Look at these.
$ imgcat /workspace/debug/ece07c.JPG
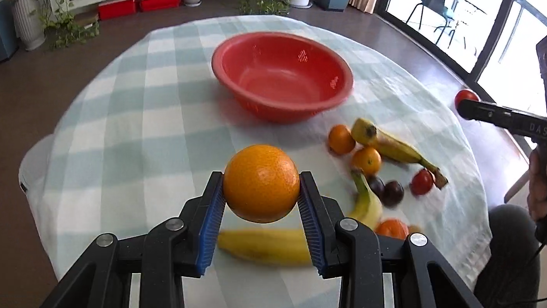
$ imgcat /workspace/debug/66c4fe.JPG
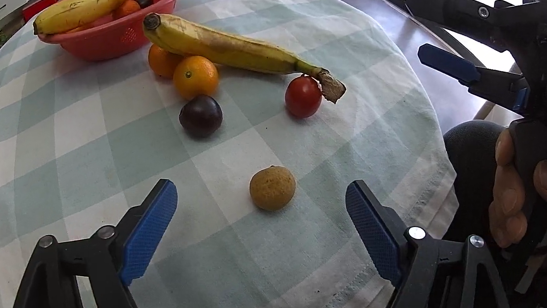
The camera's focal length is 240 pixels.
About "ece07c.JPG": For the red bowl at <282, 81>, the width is 0.188 m.
